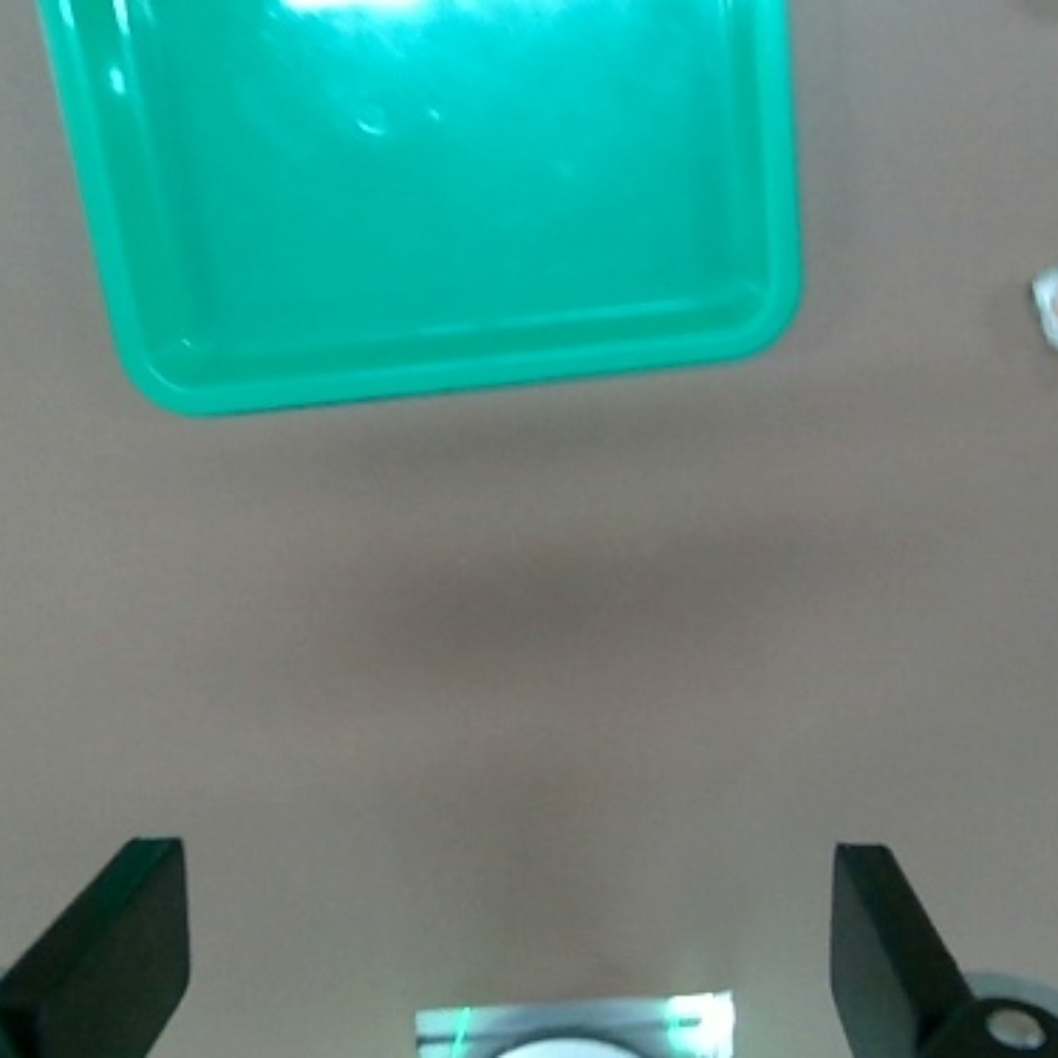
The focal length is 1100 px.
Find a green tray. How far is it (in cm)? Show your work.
Position in the image: (420, 60)
Edges: (68, 129), (784, 47)
Span in the image = sqrt((784 - 68)^2 + (129 - 47)^2) = 721 px
Actual span ≈ 32.9 cm
Depth = focal length * actual span / span in the image = 1100 * 32.9 / 721 = 50.2 cm
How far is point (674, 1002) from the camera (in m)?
0.665
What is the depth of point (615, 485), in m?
0.576
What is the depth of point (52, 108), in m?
0.524
